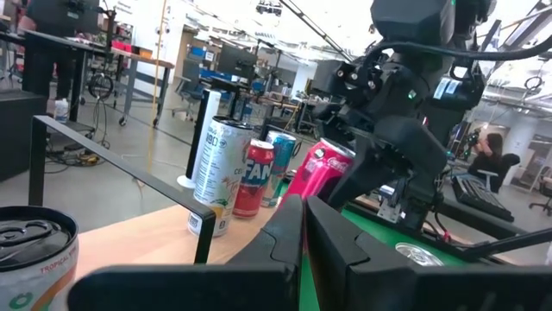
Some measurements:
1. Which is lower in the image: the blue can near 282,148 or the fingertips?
The fingertips.
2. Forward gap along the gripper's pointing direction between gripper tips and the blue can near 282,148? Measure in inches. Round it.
About 15 inches.
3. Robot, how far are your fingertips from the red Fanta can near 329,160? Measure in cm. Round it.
About 17 centimetres.
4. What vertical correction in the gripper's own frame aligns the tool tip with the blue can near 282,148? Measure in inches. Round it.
4 inches down.
